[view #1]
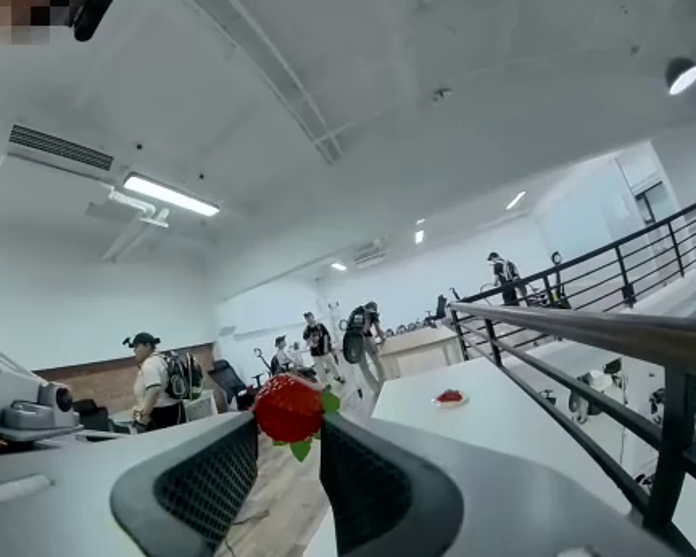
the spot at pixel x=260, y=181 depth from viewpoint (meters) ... 3.24
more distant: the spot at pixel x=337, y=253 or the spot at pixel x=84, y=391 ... spot at pixel x=337, y=253
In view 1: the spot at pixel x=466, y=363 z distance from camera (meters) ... 1.29
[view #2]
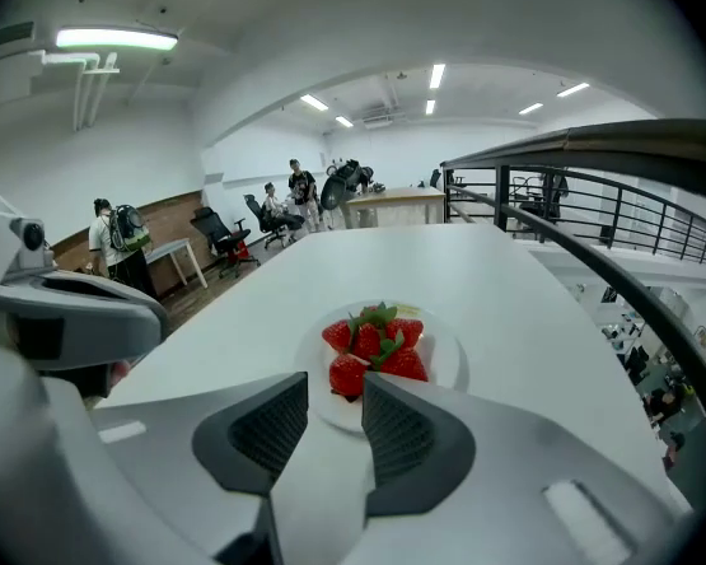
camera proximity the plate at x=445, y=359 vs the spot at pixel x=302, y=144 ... plate at x=445, y=359
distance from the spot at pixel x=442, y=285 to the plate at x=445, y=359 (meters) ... 0.14
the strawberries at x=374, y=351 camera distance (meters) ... 0.15
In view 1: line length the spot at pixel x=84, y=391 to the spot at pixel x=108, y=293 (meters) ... 1.28
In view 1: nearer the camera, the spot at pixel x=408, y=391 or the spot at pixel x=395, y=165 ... spot at pixel x=408, y=391
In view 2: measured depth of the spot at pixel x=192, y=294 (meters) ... 2.24
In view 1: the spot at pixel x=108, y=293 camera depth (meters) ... 2.17
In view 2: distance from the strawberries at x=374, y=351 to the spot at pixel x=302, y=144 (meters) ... 6.61
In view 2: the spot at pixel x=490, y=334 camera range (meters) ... 0.18
